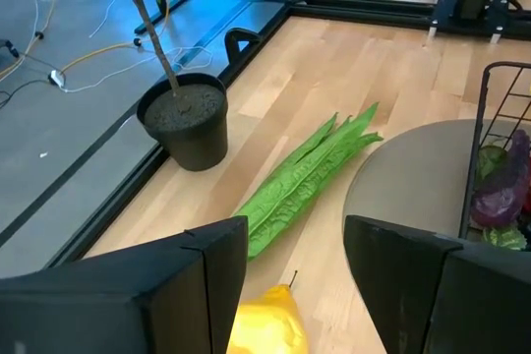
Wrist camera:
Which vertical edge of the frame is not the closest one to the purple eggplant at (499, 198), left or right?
left

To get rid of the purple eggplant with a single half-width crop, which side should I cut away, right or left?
right

